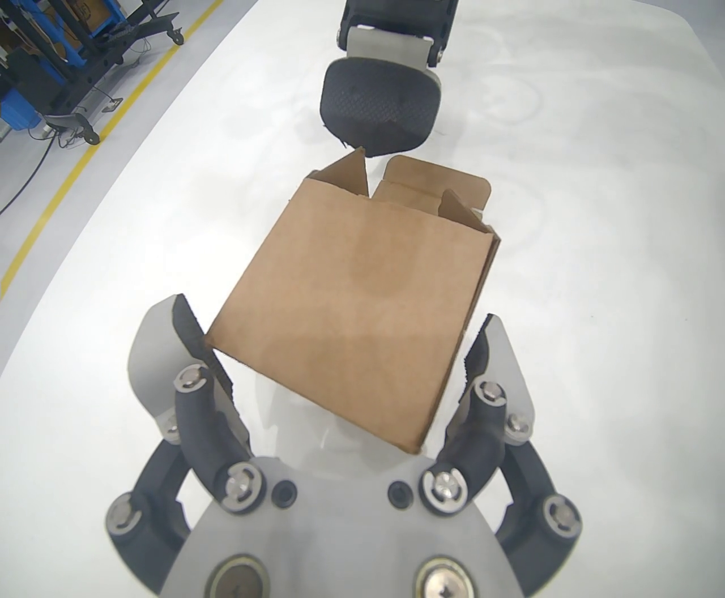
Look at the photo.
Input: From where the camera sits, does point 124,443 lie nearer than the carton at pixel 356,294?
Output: No
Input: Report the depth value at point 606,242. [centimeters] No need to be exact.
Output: 17 centimeters
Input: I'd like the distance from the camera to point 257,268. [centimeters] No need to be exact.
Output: 12 centimeters
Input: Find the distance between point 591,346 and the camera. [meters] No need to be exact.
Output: 0.15 meters
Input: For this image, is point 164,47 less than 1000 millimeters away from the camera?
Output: No
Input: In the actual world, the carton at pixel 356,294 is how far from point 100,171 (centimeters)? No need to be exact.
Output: 188 centimeters
